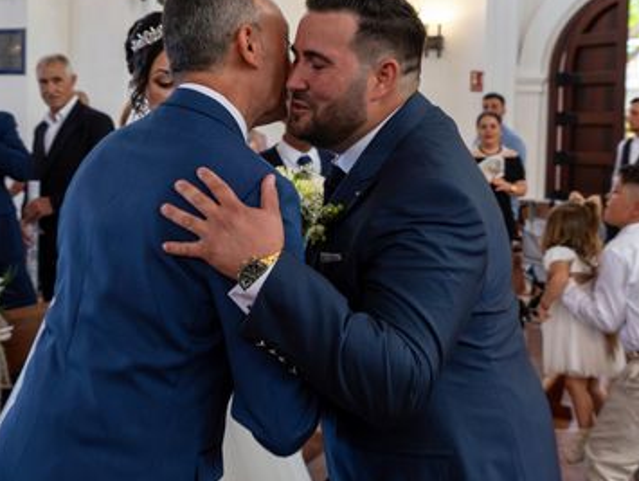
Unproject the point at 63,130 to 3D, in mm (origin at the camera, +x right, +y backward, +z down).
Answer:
(-1419, -5186, -609)

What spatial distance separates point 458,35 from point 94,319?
11.3m

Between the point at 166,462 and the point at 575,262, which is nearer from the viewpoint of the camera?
the point at 166,462

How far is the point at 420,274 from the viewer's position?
147 cm

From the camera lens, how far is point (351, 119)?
1.67 meters

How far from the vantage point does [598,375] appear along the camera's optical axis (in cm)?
448

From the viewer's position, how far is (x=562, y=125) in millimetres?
12100

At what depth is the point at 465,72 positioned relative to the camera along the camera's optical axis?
1221 cm

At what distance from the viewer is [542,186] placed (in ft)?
39.9

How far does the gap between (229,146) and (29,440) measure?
554 millimetres

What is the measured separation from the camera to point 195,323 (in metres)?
1.44

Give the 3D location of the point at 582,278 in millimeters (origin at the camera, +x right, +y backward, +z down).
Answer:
(1178, -4315, 168)

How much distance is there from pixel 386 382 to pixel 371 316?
129mm

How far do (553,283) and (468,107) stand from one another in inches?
321

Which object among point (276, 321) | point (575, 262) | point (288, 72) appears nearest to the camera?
point (276, 321)

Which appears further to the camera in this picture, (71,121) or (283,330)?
(71,121)

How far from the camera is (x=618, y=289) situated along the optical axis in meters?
3.54

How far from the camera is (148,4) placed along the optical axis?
7967mm

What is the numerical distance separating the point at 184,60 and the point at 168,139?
16 centimetres

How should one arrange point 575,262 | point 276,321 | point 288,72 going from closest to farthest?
point 276,321, point 288,72, point 575,262

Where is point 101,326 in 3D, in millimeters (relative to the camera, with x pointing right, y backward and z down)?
(-330, -1428, 131)

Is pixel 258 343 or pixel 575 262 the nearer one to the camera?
pixel 258 343

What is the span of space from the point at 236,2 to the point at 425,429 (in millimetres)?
755
